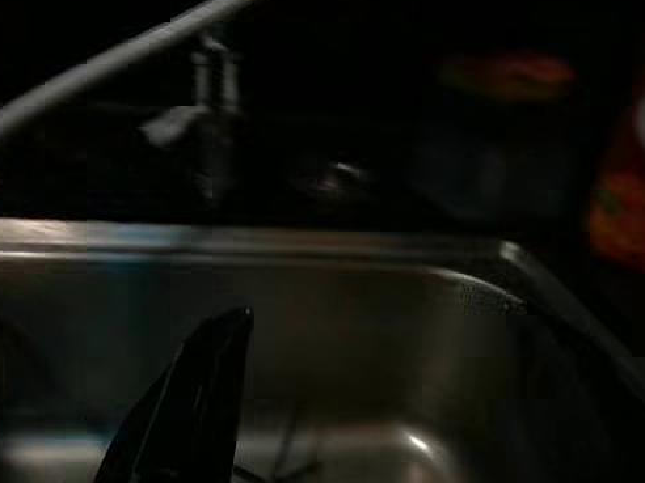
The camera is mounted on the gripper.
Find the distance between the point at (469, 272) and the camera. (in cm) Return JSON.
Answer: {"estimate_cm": 41.8}
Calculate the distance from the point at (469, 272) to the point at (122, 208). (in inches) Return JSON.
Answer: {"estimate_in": 11.1}
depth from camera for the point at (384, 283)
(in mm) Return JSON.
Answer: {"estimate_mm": 420}
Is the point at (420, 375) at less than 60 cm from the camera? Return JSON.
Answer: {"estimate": true}
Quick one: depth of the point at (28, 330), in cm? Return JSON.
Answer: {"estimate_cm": 41.3}
